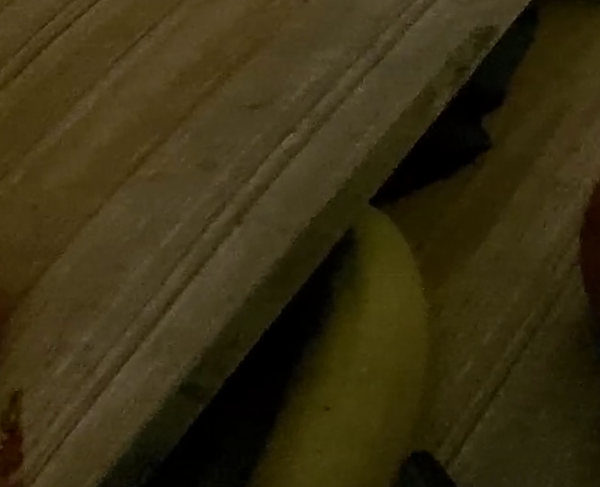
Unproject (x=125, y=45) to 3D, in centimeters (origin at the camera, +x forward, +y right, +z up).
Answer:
(20.3, -5.3, 6.1)

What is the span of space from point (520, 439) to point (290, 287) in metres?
0.070

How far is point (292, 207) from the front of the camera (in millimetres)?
146

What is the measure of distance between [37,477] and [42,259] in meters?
0.057

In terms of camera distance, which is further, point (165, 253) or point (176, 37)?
point (176, 37)

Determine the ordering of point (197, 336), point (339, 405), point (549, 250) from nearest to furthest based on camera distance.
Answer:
point (197, 336) < point (339, 405) < point (549, 250)

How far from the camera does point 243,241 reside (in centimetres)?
14.4

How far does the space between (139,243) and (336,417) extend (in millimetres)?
59

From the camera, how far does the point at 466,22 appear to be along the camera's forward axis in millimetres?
165

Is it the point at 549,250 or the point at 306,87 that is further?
the point at 549,250

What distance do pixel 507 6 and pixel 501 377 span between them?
9.8 centimetres

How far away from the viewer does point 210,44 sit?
192mm

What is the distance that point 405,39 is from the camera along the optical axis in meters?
0.167

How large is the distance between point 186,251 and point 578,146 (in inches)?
5.27

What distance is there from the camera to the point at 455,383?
0.176 meters

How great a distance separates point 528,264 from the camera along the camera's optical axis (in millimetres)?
190

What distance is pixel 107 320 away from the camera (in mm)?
143

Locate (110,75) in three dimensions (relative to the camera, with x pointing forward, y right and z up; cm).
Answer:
(19.7, -5.6, 5.0)

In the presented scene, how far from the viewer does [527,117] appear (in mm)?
226

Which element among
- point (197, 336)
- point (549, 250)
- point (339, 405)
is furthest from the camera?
point (549, 250)

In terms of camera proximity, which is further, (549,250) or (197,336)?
(549,250)

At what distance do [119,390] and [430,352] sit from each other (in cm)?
8.9

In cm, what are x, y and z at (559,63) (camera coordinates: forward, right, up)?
(23.7, 9.4, 6.7)
